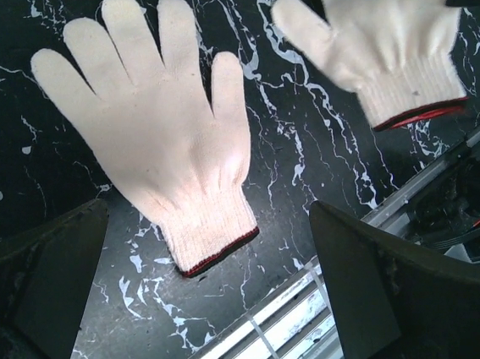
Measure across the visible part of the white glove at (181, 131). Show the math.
Physical span ≈ 19.8 cm
Endpoints: (106, 29), (257, 232)
Span in the image = √((257 - 106)² + (232 - 29)²) = 253 px
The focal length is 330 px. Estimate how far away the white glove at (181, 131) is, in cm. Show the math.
Depth = focal length × physical span / span in the image = 330 × 19.8 / 253 = 25.8 cm
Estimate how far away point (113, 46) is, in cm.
24.4
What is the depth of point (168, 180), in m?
0.256
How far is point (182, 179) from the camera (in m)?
0.259
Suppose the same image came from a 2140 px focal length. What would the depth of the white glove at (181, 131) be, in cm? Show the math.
Depth = focal length × physical span / span in the image = 2140 × 19.8 / 253 = 167.5 cm
